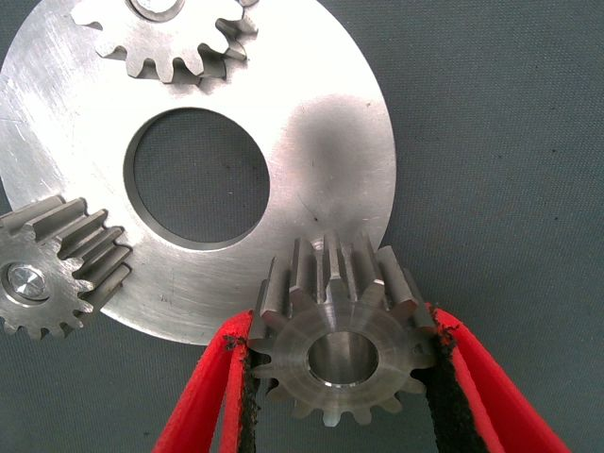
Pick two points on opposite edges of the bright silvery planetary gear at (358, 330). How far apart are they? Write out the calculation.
Actual span: about 3.9 cm
Edges: (252, 328), (434, 333)
Span in the image = sqrt((434 - 252)^2 + (333 - 328)^2) = 182 px
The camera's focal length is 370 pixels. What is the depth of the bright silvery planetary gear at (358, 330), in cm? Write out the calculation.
Distance from the camera = focal length * actual span / span in the image = 370 * 3.9 / 182 = 7.9 cm
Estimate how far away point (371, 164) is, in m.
0.119
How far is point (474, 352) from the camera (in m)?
0.074
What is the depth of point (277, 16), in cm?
10.2
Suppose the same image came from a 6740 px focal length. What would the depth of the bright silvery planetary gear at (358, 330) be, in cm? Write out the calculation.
Distance from the camera = focal length * actual span / span in the image = 6740 * 3.9 / 182 = 144.4 cm
